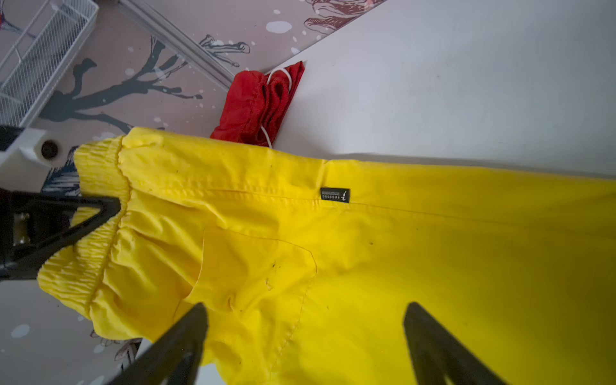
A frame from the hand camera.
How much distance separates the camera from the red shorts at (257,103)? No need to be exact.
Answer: 17 inches
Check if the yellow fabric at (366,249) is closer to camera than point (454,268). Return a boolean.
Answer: False
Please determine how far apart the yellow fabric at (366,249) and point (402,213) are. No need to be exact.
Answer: 2 inches
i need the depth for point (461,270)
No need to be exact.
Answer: 6 inches
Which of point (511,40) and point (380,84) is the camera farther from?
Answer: Point (380,84)
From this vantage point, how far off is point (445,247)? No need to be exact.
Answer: 7 inches
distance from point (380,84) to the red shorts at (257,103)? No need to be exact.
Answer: 10 inches
